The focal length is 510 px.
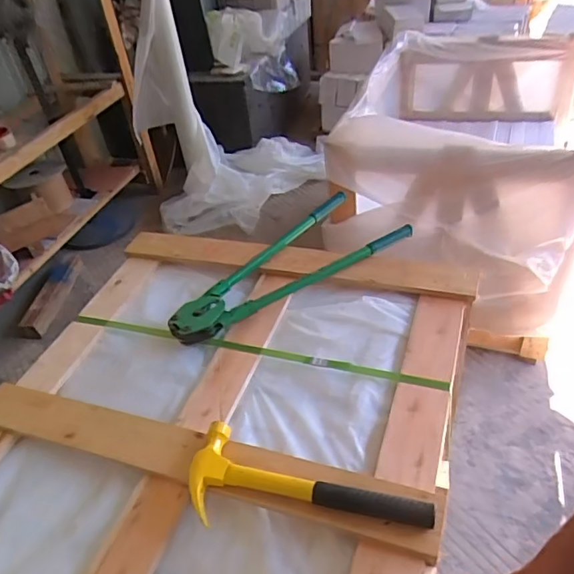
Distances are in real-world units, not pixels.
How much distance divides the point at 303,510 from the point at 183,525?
164mm

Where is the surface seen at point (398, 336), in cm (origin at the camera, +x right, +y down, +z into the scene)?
(19.5, 8.9, 89.3)

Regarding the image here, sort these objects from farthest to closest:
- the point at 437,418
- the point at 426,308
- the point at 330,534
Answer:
1. the point at 426,308
2. the point at 437,418
3. the point at 330,534

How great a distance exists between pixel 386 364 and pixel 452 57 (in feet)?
6.54

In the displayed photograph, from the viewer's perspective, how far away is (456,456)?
156.1 centimetres

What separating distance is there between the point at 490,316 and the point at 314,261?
3.042 ft

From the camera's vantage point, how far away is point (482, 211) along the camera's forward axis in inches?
59.46

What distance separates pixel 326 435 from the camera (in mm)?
752

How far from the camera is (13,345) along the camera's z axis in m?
2.20

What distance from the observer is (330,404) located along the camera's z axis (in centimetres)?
79.2

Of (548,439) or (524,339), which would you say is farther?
(524,339)

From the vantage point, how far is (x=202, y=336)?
91.4 centimetres

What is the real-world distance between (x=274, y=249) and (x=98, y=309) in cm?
39.1

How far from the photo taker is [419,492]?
0.63 meters

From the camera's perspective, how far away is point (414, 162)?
1582 millimetres

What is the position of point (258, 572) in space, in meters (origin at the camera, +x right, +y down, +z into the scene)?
(-0.035, 0.356, 0.605)

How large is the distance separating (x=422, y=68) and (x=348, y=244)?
1.04 meters

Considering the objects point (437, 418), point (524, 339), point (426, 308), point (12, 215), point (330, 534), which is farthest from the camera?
point (12, 215)

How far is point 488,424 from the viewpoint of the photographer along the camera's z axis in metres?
1.64

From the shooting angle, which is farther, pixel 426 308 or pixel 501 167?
pixel 501 167

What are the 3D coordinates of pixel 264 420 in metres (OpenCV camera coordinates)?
(-0.036, 0.214, 0.797)

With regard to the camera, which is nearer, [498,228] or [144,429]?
[144,429]

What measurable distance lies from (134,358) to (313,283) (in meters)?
0.37
